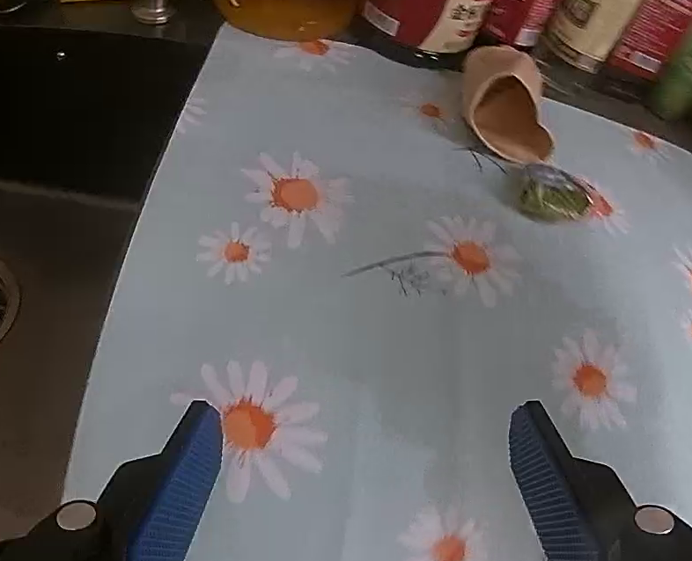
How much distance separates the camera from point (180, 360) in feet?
0.770

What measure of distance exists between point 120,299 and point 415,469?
15.7 centimetres

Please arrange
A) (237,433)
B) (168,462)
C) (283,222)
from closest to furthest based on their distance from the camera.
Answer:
(168,462)
(237,433)
(283,222)

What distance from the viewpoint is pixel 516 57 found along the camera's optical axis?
33.6 centimetres

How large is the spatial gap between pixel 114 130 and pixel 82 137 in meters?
0.036

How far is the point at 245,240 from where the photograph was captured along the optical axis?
278mm

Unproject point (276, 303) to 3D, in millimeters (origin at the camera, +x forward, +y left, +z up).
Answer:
(262, 33, -11)

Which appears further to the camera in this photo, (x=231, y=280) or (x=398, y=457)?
(x=231, y=280)

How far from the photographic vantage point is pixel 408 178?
0.330m

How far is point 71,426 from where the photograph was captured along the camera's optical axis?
39.2 centimetres

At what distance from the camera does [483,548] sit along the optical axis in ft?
0.708

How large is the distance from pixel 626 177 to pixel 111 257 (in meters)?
0.452

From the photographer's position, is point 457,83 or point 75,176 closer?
point 457,83

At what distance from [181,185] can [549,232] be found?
22.8cm

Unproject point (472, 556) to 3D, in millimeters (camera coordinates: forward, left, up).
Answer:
(213, -55, -122)

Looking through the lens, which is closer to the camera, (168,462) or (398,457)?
(168,462)

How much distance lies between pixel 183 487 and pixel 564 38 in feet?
1.443

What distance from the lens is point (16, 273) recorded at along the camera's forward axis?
0.441 m

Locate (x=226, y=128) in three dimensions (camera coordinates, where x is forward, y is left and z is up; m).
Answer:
(0.318, 0.073, 0.092)

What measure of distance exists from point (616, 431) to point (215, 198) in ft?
0.834

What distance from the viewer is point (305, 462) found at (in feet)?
0.732

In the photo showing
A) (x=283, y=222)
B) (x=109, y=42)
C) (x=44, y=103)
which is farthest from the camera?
(x=44, y=103)

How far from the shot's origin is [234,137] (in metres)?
0.316
